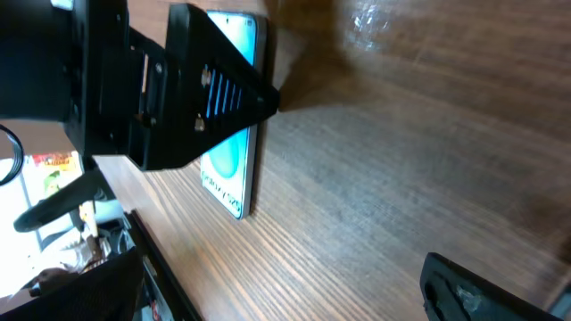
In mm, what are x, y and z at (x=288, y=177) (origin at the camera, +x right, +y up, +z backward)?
(4, -12, -186)

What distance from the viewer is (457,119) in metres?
0.107

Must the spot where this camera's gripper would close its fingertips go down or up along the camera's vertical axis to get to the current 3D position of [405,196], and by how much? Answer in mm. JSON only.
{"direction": "up", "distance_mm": 18}

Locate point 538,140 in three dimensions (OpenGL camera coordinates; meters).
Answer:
(0.081, 0.006, -0.091)

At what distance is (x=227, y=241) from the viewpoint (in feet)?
0.874

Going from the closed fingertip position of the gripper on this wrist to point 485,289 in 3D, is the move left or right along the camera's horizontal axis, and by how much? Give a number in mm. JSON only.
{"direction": "right", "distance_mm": 48}

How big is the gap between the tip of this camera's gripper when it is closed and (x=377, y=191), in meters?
0.066

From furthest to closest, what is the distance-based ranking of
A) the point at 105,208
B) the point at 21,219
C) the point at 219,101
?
the point at 105,208 > the point at 21,219 > the point at 219,101

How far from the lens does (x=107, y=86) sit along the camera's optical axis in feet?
0.360

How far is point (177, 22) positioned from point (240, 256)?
0.643 ft

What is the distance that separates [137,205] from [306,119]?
1.437 feet

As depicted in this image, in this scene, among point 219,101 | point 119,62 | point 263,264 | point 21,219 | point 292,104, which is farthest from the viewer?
point 21,219

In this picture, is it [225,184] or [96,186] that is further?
[96,186]

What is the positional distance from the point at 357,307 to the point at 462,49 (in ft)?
0.450

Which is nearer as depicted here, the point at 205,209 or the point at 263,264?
the point at 263,264

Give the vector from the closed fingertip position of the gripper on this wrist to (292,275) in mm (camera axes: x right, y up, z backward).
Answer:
(7, -45, -106)

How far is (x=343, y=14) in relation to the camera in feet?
0.443

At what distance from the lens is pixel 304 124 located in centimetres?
16.7

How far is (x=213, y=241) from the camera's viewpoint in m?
0.289

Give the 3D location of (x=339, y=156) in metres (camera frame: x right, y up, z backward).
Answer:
(0.030, 0.002, -0.152)

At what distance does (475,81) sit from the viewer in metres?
0.101

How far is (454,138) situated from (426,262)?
48 mm

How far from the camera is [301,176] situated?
0.177 m

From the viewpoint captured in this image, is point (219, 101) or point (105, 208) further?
point (105, 208)

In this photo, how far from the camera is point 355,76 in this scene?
136 mm

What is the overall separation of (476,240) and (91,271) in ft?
0.422

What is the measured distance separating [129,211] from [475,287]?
599 millimetres
